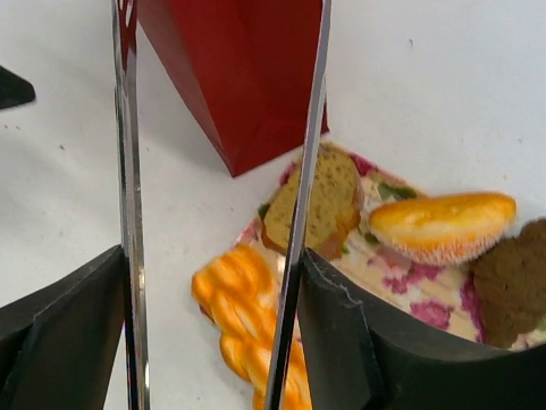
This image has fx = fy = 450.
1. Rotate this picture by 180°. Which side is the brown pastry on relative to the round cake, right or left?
left
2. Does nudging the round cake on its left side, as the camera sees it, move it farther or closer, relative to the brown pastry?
closer
